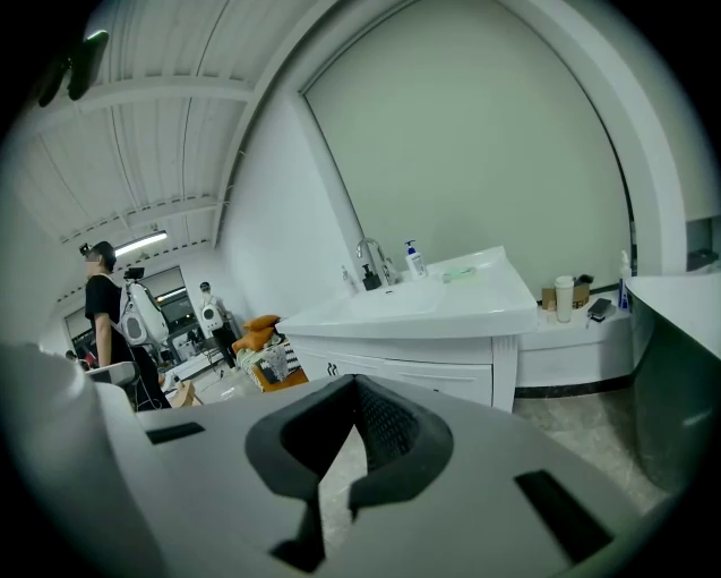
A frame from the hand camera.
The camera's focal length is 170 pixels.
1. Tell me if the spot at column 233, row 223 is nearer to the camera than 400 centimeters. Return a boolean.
True
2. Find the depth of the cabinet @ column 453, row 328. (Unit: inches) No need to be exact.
11
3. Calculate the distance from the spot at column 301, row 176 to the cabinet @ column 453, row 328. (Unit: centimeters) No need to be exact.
131
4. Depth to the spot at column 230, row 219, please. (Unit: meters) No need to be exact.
2.28
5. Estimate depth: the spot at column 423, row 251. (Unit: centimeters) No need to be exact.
93
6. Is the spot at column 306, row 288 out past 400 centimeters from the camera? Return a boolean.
False
